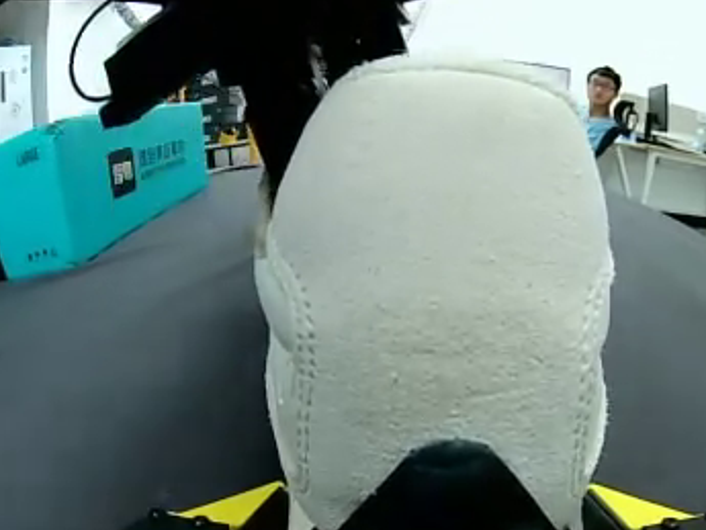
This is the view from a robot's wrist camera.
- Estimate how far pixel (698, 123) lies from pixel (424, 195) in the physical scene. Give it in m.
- about 4.063 metres
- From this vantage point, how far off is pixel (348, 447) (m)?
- about 0.070 metres
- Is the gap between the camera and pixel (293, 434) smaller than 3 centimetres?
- no
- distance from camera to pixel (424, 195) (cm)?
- about 6.7 centimetres
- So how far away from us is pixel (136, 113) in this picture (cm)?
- about 11.4 centimetres
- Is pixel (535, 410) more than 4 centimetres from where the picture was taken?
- yes
